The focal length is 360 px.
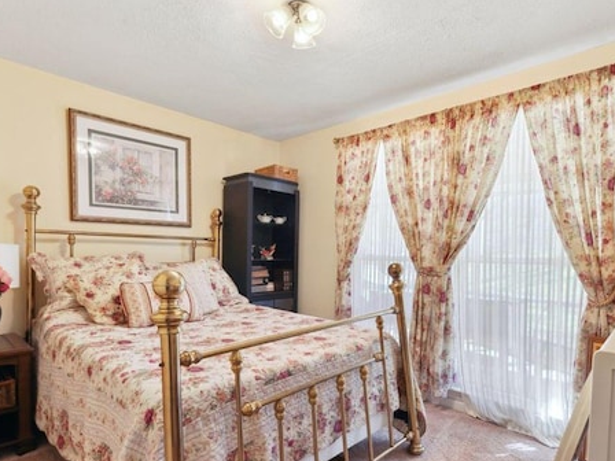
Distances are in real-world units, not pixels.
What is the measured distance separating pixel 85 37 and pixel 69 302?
1.61 m

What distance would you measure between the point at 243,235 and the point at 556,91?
2661 mm

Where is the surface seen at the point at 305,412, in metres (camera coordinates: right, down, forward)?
(0.00, 0.80, 1.58)

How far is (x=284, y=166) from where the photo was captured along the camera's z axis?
13.3 feet

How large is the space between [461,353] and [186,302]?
6.54ft

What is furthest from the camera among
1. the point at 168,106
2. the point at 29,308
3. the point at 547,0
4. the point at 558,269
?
the point at 168,106

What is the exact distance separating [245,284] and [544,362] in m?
2.43

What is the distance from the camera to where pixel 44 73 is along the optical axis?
272 centimetres

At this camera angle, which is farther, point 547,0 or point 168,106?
point 168,106

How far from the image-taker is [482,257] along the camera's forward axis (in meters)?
2.53

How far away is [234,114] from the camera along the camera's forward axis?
341cm

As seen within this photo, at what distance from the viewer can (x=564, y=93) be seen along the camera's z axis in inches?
84.7

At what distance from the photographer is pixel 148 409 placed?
121 centimetres

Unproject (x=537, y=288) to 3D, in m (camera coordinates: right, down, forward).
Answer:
(1.50, 0.38, 2.26)

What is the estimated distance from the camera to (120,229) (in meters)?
3.06

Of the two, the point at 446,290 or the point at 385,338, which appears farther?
the point at 446,290

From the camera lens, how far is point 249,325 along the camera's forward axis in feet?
7.75

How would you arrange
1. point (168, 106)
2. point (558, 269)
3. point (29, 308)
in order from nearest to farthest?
point (558, 269) → point (29, 308) → point (168, 106)

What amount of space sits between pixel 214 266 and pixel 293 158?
1.53m

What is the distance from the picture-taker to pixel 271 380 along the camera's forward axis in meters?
1.46

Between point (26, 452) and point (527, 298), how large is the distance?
3.14 m

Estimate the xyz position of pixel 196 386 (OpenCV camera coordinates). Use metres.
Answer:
(-0.38, 0.54, 1.29)
